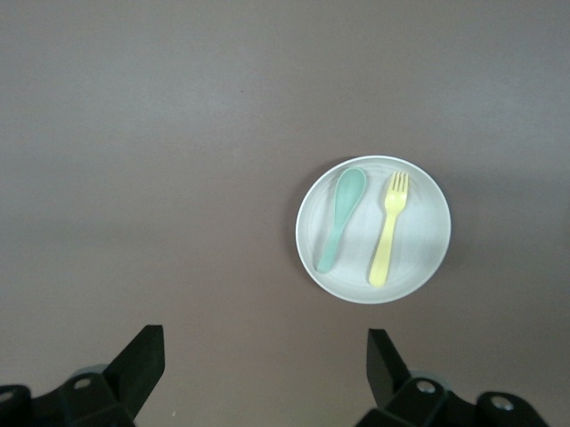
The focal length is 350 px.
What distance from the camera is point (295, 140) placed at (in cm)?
44.8

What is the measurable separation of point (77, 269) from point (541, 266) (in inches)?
25.86

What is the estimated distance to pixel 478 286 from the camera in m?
0.480

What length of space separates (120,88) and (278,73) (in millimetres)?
204

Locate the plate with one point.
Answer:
(373,230)

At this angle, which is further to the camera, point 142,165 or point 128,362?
point 142,165

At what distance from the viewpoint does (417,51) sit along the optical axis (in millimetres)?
417

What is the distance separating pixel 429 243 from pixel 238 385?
0.358 metres

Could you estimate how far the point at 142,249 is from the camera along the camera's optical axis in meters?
0.490

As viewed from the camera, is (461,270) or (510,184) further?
(461,270)

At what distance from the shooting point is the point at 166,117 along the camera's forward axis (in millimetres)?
447

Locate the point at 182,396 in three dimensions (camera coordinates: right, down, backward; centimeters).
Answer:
(-16.7, 28.4, -54.2)

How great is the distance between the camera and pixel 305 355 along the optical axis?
1.693 ft

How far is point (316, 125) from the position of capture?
442 millimetres

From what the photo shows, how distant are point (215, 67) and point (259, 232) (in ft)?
0.724

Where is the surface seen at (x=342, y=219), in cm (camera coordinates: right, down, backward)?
(7.2, 0.3, -45.6)

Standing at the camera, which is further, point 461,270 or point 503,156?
point 461,270

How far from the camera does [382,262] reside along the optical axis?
47.2 centimetres
